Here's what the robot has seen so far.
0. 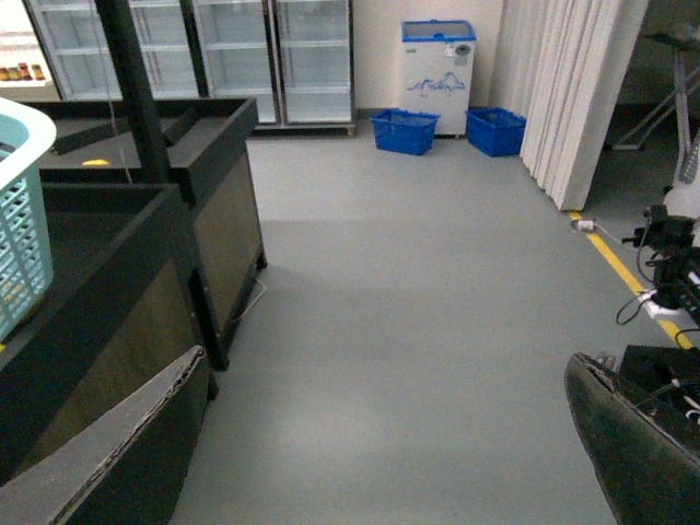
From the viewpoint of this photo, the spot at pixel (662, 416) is 0.07m away.
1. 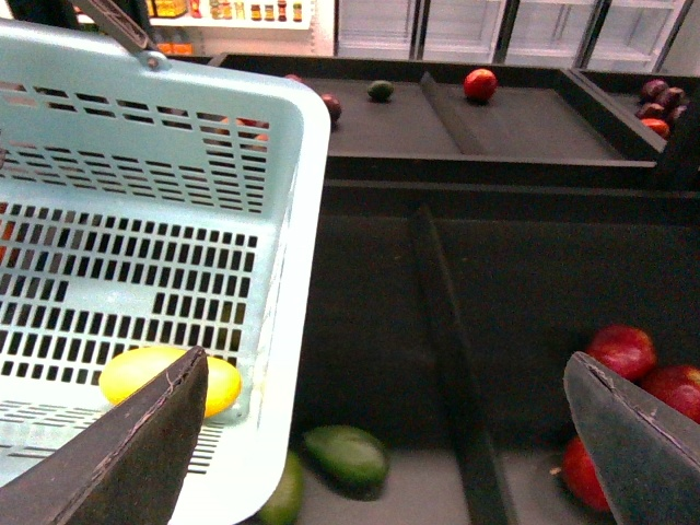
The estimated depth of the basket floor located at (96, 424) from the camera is 0.07m.
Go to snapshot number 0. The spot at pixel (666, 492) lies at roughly 0.07m from the camera.
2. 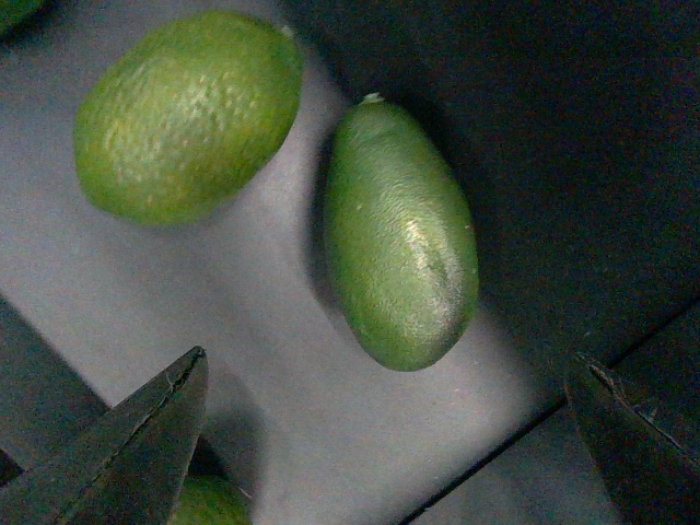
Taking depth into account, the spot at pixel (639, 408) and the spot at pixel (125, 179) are 0.13m apart.
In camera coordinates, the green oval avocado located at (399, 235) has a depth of 0.14m.
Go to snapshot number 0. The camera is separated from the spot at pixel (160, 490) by 0.08m.
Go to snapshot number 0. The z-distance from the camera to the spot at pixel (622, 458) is 0.08m.
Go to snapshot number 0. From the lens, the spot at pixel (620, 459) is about 0.08m away.
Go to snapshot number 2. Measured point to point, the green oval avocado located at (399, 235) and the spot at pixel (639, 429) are 0.08m apart.
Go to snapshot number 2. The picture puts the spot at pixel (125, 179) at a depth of 0.12m.
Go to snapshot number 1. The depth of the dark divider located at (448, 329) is 0.60m.
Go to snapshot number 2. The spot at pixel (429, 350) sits 0.15m from the camera.
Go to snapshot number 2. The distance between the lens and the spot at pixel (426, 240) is 0.14m.
